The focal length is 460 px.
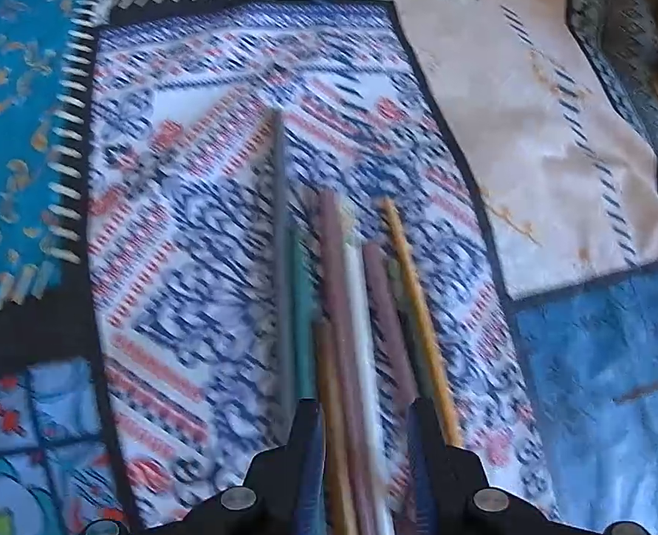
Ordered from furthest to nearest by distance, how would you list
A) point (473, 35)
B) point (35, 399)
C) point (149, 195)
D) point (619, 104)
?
point (619, 104)
point (473, 35)
point (149, 195)
point (35, 399)

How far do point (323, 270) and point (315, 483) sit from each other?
98 mm

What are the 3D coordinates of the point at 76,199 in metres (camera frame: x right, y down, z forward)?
(-0.106, -0.030, 0.168)

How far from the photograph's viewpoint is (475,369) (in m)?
0.179

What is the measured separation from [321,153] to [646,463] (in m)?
0.230

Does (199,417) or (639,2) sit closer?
(199,417)

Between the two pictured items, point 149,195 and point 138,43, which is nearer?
point 149,195

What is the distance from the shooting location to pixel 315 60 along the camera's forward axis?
214mm

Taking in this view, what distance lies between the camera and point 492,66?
0.244 metres

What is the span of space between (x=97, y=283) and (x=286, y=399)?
0.278 feet

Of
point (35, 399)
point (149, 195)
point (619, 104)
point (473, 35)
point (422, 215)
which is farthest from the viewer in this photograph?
point (619, 104)

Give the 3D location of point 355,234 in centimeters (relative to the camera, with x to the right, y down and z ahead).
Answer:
(1.1, -1.4, 18.5)

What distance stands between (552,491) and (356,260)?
0.135m

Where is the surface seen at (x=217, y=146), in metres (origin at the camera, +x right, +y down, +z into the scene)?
(-0.048, -0.052, 0.187)

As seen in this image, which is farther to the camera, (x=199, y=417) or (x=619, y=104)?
(x=619, y=104)

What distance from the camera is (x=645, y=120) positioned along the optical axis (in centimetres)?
27.7

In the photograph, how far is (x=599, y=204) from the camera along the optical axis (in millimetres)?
227

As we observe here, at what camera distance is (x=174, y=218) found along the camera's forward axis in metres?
0.174

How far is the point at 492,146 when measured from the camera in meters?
0.219

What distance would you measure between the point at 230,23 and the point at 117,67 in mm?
63

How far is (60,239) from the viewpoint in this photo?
161 mm

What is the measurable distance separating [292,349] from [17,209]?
13.4cm

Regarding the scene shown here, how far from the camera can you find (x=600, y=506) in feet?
0.550
